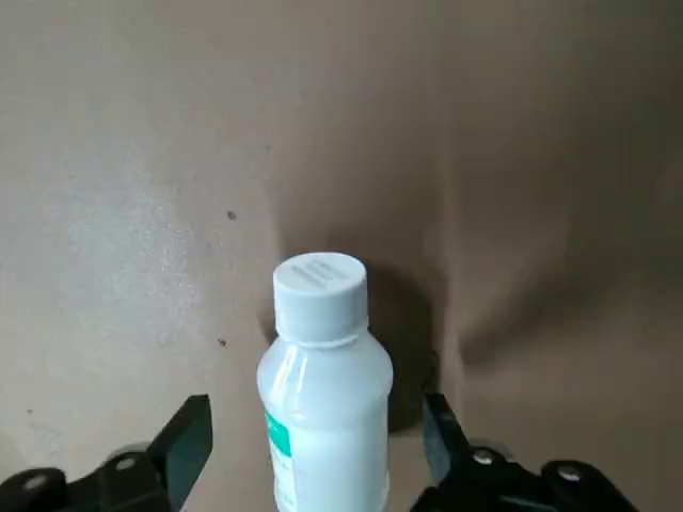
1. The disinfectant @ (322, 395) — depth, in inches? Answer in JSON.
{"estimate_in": 4.8}
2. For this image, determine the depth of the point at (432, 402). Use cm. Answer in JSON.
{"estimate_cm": 13.1}
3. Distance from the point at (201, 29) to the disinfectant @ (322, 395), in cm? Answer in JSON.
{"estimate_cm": 11.4}
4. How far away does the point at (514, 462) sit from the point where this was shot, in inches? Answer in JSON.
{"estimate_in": 3.9}
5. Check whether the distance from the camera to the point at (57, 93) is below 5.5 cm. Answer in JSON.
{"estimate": false}
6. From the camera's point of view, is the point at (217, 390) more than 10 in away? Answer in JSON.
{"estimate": false}
